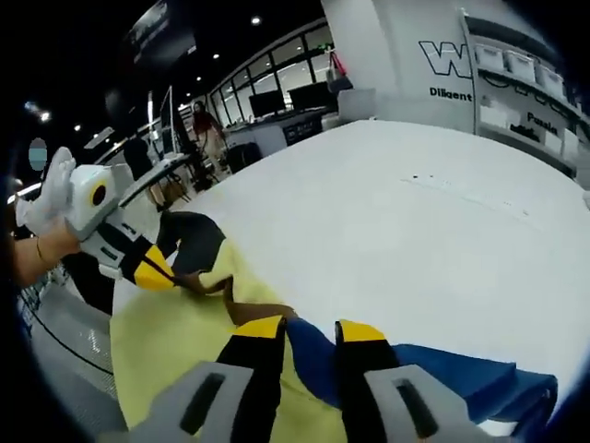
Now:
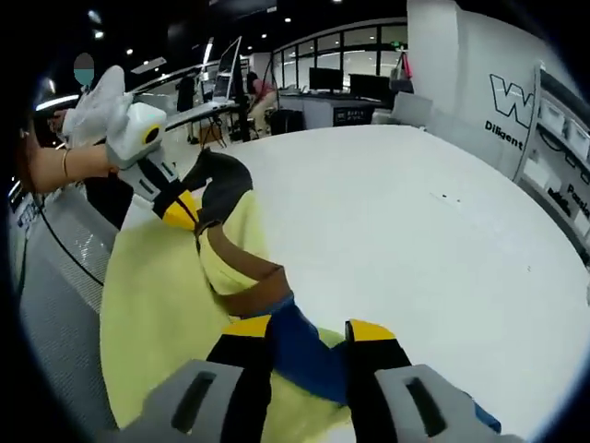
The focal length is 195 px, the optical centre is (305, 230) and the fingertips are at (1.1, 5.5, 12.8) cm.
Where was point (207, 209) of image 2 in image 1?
[187, 272]
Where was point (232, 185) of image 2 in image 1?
[205, 240]
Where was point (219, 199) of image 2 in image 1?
[196, 259]
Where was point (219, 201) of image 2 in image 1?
[197, 261]
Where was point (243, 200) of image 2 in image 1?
[223, 252]
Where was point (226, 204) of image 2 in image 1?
[205, 261]
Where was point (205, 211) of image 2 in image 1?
[185, 275]
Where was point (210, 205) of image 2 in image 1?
[188, 267]
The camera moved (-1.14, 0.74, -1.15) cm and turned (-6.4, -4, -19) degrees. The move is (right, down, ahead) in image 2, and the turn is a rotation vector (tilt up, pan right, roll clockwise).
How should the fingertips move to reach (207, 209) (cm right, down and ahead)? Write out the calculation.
In image 1: (187, 272)
Lens distortion: too large to triangulate
Depth by eye ≈ 25.4 cm
Right of the camera ≈ -14.0 cm
Down from the camera ≈ -3.1 cm
From the fingertips = (right, down, depth) - fingertips = (-14.0, -3.1, 25.4) - (1.1, 5.5, 12.8) = (-15.1, -8.6, 12.6) cm
Would the fingertips close on that exact spot? no
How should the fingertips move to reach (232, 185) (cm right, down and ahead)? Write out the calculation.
In image 1: (205, 240)
Lens distortion: small
Corrected for the turn = (205, 240) rotated by (6.4, 4, 19) degrees = (226, 188)
Shift in x = 226 - 232 = -6 px, too small to triangulate
Depth by eye ≈ 29.9 cm
Right of the camera ≈ -11.9 cm
Down from the camera ≈ -7.5 cm
From the fingertips = (right, down, depth) - fingertips = (-11.9, -7.5, 29.9) - (1.1, 5.5, 12.8) = (-13.0, -13.0, 17.1) cm
Would the fingertips close on that exact spot? no
